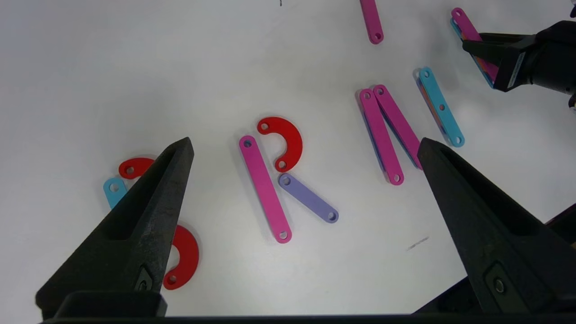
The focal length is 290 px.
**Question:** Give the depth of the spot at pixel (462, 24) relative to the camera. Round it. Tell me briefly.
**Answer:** I'd estimate 41 cm.

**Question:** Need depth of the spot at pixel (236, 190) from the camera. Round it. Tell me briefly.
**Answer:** I'd say 34 cm.

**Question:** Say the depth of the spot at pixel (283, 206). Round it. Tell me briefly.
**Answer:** About 35 cm.

